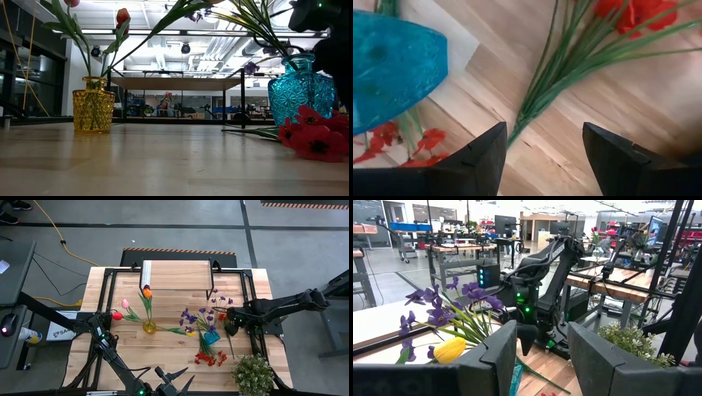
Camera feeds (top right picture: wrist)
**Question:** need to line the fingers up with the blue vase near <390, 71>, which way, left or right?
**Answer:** Left.

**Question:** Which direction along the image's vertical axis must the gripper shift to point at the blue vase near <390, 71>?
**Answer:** Up.

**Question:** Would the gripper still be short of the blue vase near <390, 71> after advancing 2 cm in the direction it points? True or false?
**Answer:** False.

